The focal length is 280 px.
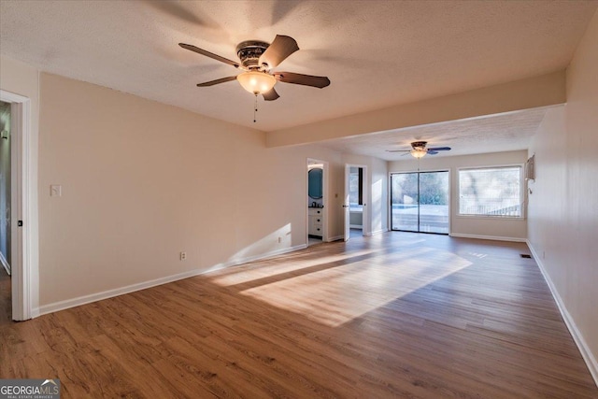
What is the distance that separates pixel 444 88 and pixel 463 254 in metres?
3.87

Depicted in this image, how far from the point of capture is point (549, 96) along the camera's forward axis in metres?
2.83

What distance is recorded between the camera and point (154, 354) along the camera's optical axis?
2172mm

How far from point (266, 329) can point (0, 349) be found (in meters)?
2.12

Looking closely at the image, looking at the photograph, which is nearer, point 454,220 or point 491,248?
point 491,248

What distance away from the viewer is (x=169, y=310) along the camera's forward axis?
118 inches

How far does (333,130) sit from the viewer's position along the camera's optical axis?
14.8 ft

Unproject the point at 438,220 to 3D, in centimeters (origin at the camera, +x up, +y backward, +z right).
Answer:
(-68, -914, 462)

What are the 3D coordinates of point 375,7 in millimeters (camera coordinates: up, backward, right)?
(1291, -1862, 513)

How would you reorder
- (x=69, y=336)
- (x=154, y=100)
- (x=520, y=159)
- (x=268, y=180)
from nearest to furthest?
1. (x=69, y=336)
2. (x=154, y=100)
3. (x=268, y=180)
4. (x=520, y=159)

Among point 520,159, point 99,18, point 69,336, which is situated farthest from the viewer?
point 520,159

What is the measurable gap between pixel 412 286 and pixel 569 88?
106 inches

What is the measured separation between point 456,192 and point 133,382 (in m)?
8.81

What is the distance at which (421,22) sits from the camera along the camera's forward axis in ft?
6.62

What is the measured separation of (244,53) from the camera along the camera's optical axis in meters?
2.29

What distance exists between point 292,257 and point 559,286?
152 inches

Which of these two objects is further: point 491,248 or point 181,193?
point 491,248

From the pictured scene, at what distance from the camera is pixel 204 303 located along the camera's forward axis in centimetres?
320

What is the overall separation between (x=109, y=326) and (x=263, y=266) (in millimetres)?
2461

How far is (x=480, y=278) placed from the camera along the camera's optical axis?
4047 mm

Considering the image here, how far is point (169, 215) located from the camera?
156 inches

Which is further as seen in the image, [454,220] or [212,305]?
[454,220]

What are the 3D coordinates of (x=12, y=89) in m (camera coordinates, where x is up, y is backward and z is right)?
(1.05, -2.63, -2.72)
